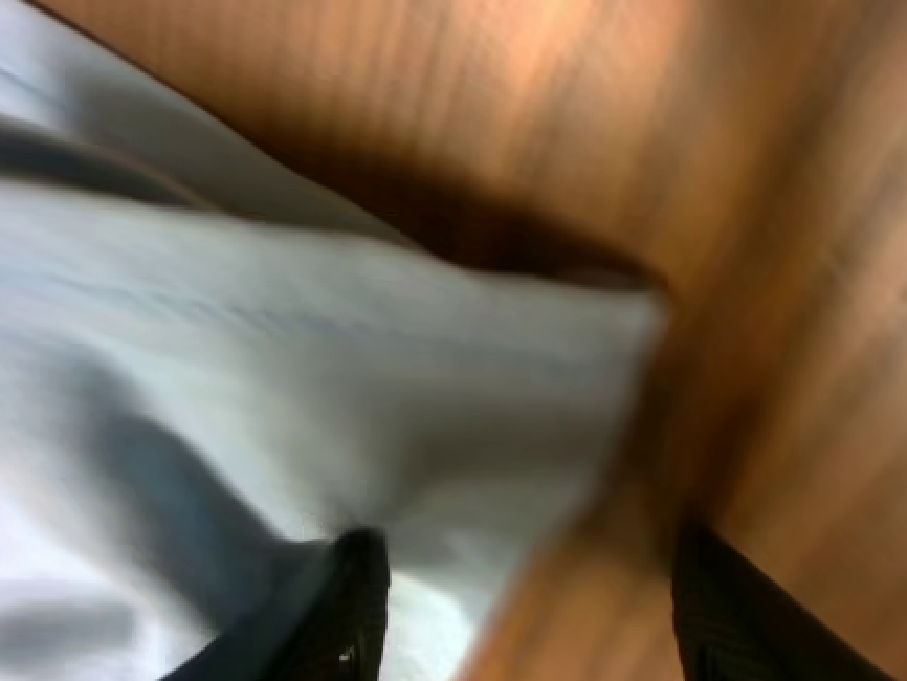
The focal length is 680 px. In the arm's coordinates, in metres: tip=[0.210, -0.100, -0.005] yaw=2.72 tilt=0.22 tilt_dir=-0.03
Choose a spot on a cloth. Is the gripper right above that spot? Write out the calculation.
Cloth: pixel (183, 388)
Spot straight below the gripper: (534, 536)
Offset right in the image ≈ -0.050 m
Offset up in the image ≈ 0.020 m
Image right, in the arm's axes = (cos(yaw), sin(yaw)) = (cos(2.72), sin(2.72)) = (-0.912, 0.409)
Image up, in the arm's axes = (-sin(yaw), cos(yaw)) = (-0.409, -0.912)
Move = offset right · image right + offset up · image up = -0.050 · (-0.912, 0.409) + 0.020 · (-0.409, -0.912) = (0.037, -0.039) m
New position = tip + move = (0.210, -0.100) + (0.037, -0.039) = (0.247, -0.139) m
Distance to move = √(0.037² + (-0.039)²) = 0.054 m
Lined up (within 0.02 m)? 0.054 ≥ 0.02, so no
